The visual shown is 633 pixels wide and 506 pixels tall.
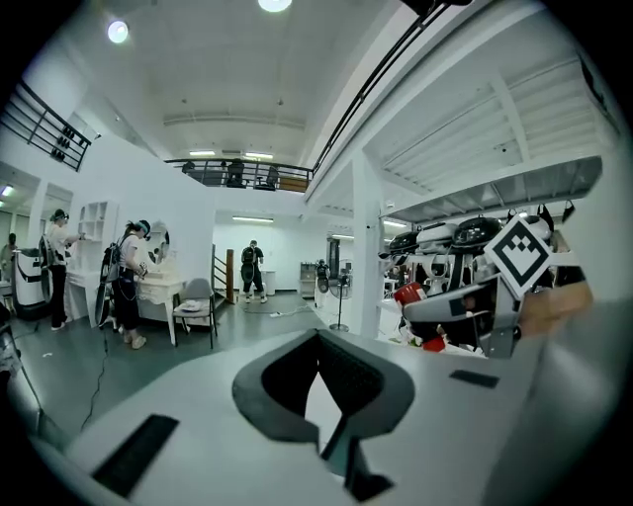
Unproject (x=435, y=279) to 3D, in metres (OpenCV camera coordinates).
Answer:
(0.703, 0.143, 0.742)

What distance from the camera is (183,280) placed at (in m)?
1.661

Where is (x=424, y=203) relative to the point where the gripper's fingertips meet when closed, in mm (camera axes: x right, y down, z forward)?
(771, -429, 799)

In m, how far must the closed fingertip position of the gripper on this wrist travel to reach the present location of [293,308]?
3.409

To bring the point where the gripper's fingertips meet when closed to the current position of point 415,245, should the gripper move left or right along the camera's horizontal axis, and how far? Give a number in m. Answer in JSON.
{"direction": "right", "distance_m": 0.793}

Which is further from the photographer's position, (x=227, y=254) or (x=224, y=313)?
(x=227, y=254)

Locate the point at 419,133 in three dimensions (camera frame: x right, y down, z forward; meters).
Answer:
(1.208, -1.421, 1.253)

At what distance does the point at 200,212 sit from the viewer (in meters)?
1.797

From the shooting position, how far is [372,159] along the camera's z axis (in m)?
1.451

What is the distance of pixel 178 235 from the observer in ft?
5.436

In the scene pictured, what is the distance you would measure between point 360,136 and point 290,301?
12.163 feet

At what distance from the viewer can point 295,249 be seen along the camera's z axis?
4.832m

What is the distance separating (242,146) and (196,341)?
23.515 ft

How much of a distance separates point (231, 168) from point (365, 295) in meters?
4.358

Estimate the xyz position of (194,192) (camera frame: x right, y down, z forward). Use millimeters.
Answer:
(-1799, -930, 1751)

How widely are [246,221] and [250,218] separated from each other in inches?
12.26

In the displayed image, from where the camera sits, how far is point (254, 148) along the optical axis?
5533 mm

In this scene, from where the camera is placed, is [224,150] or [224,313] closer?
[224,313]

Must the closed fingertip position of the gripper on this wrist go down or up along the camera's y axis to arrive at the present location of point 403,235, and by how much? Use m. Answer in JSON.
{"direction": "up", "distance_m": 0.230}

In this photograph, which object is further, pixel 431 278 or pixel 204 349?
pixel 204 349

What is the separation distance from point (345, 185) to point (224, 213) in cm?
374.5

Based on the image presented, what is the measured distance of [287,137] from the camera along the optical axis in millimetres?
5053

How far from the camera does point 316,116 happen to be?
140.39 inches

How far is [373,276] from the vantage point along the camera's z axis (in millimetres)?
1359

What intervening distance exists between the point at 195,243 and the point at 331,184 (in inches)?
88.68

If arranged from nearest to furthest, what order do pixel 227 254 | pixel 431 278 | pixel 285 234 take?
pixel 431 278, pixel 227 254, pixel 285 234

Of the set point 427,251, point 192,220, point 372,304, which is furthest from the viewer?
point 192,220
